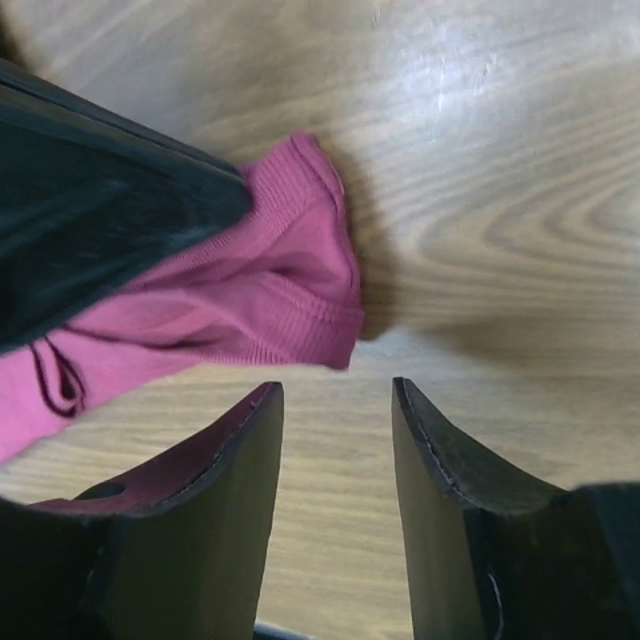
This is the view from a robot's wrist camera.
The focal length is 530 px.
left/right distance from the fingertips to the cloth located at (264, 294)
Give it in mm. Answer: Estimate: 22 mm to the left.
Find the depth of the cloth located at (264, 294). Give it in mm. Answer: It's roughly 159 mm from the lens.
